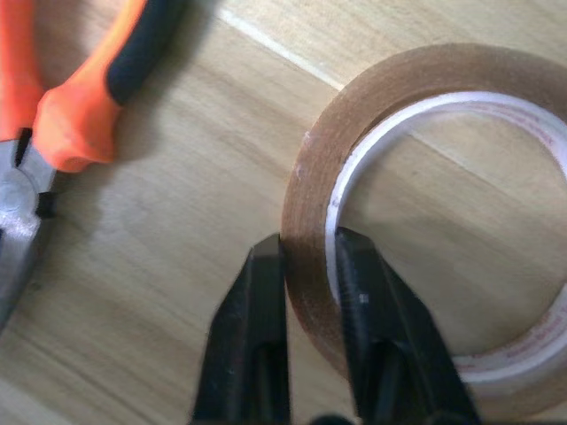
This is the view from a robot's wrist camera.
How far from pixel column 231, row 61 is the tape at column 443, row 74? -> 62 millimeters.
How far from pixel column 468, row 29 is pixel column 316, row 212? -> 70 millimeters.
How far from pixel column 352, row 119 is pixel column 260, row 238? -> 44 millimeters.
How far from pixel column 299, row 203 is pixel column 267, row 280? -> 27 millimeters.
